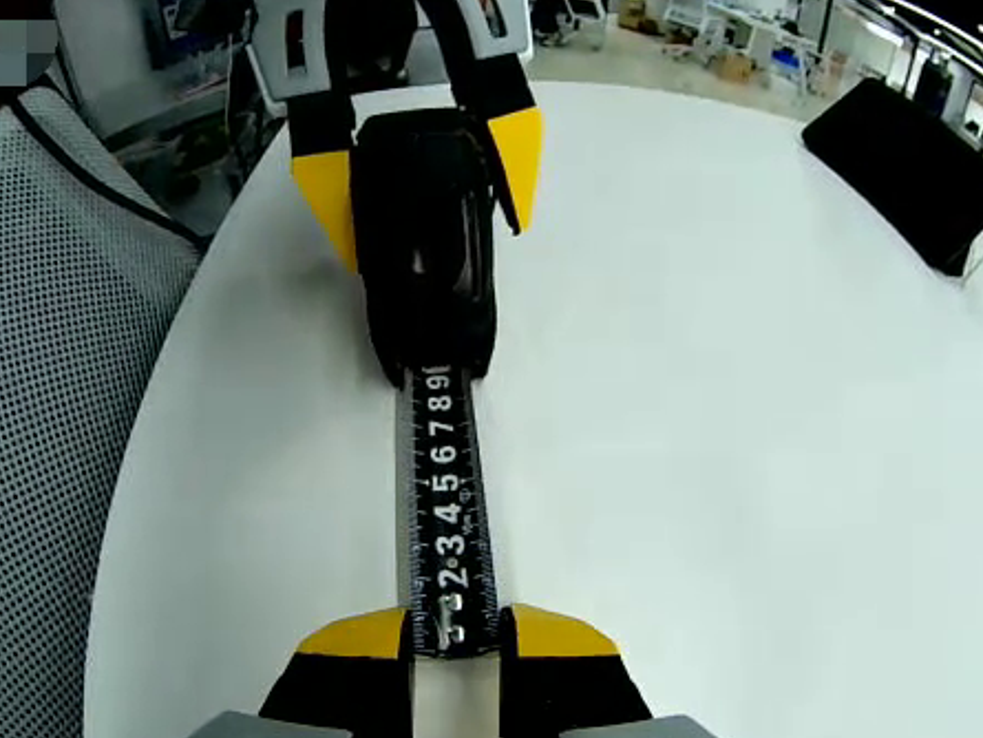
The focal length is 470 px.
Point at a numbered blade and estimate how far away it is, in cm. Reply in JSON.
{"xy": [449, 544], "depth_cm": 12.9}
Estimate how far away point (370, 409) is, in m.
0.178
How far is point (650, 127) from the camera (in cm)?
34.1
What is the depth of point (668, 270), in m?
0.221
